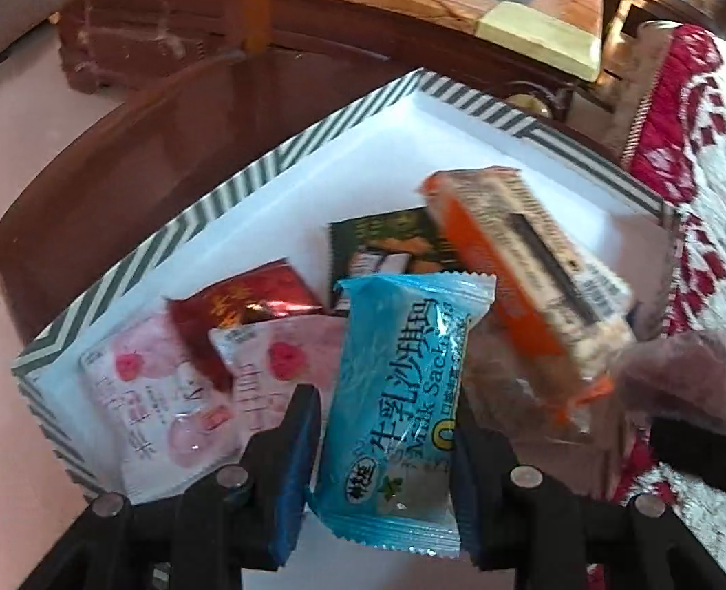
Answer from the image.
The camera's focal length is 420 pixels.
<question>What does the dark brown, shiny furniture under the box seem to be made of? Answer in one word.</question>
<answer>Wood</answer>
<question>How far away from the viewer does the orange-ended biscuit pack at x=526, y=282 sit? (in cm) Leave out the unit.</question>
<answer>15.1</answer>
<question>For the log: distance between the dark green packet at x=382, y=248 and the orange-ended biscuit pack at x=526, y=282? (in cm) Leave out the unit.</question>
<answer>8.0</answer>
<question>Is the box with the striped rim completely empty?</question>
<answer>No, there are several wrapped snacks in it.</answer>
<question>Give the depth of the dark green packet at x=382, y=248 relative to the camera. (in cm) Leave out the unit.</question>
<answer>20.9</answer>
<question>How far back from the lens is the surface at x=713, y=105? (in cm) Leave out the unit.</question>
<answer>34.2</answer>
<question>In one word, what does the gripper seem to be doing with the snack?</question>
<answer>Grasping</answer>
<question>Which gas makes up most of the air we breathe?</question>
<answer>Nitrogen</answer>
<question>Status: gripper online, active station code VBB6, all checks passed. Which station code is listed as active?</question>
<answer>The active station code is VBB6.</answer>
